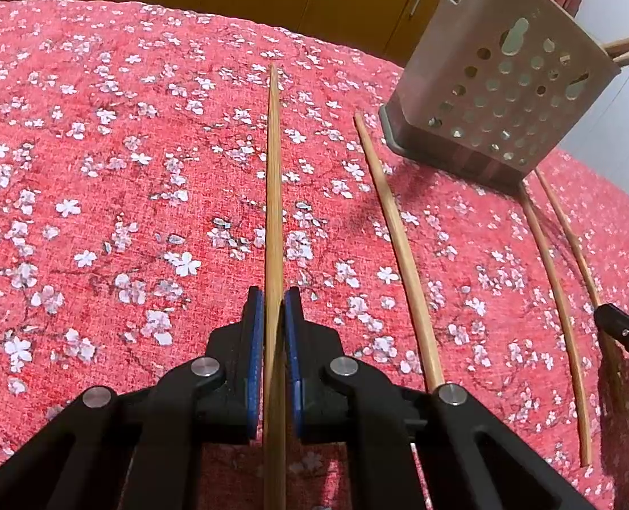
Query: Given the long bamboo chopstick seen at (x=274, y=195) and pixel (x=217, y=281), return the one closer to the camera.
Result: Pixel (x=217, y=281)
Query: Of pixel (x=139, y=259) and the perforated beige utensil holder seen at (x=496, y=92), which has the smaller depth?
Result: Pixel (x=139, y=259)
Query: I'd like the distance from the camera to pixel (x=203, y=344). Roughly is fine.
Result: Approximately 5 inches
